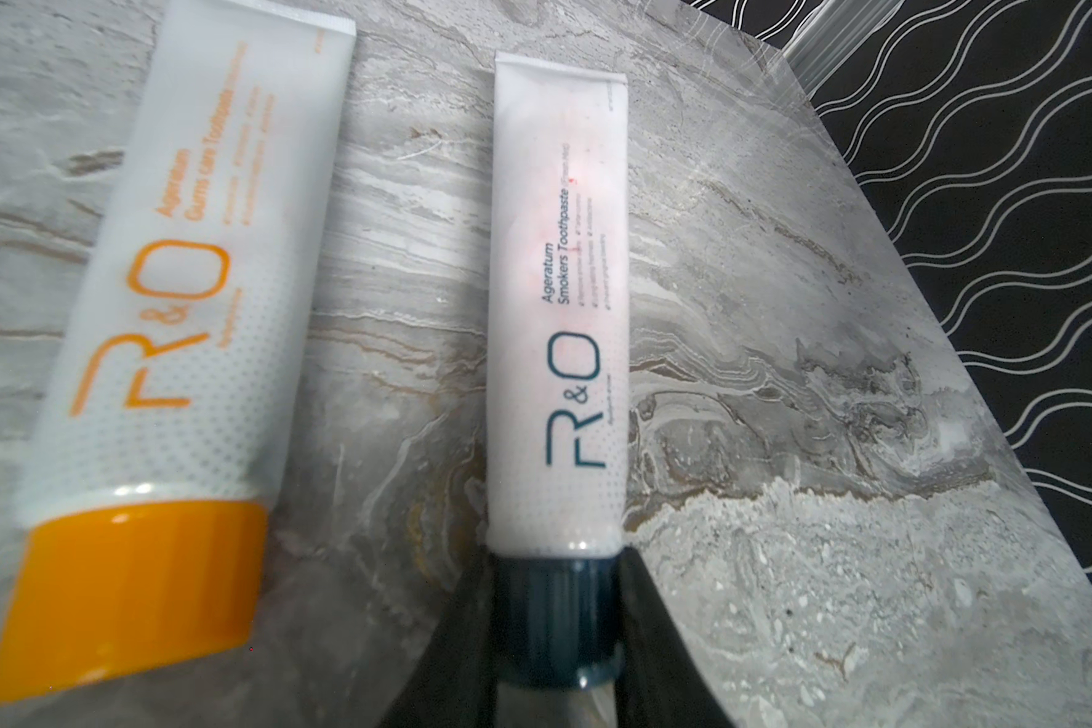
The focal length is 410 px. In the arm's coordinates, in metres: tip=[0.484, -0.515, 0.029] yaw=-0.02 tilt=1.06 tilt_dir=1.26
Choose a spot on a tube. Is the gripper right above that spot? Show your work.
Tube: pixel (156, 462)
Where the gripper would land: (563, 579)
Offset right in the image: about -0.074 m
Offset up in the image: about 0.013 m
Image right, in the arm's axes = (cos(yaw), sin(yaw)) = (cos(-0.02), sin(-0.02)) = (1.000, -0.020)
Image up, in the arm's axes = (-sin(yaw), cos(yaw)) = (0.020, 1.000)
Move = offset right * image right + offset up * image up = -0.074 * (1.000, -0.020) + 0.013 * (0.020, 1.000) = (-0.074, 0.014) m
Goal = tip + move = (0.484, -0.515) + (-0.074, 0.014) = (0.410, -0.501) m
Length of the move = sqrt((-0.074)^2 + 0.014^2) = 0.075 m
Lined up (within 0.02 m)? 0.075 >= 0.02, so no
